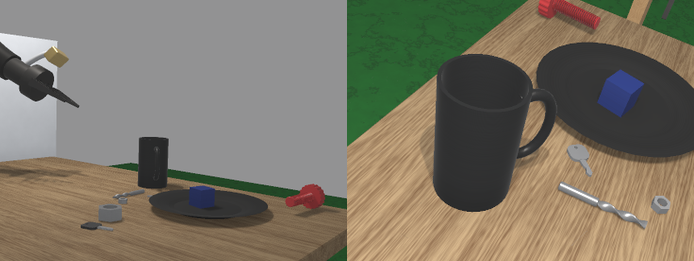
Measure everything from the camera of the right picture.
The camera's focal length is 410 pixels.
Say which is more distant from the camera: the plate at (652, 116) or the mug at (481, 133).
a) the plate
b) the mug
a)
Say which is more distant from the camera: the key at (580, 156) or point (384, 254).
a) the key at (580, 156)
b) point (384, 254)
a)
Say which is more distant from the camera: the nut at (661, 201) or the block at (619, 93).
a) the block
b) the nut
a)
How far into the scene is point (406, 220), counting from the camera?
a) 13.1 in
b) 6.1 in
a)
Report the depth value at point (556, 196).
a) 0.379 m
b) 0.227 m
a)
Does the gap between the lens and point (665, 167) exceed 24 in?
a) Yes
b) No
b)
